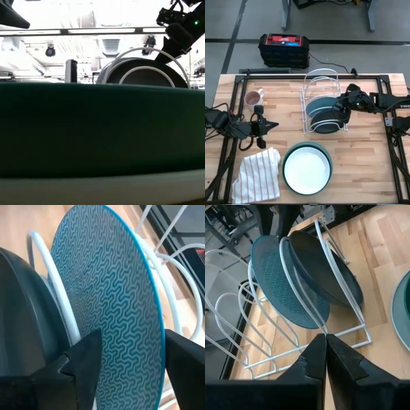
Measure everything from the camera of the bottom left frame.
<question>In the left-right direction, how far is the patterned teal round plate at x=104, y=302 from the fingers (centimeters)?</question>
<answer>left by 2.0 centimeters</answer>
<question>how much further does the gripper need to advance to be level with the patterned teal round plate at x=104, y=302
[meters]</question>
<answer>0.007 meters</answer>
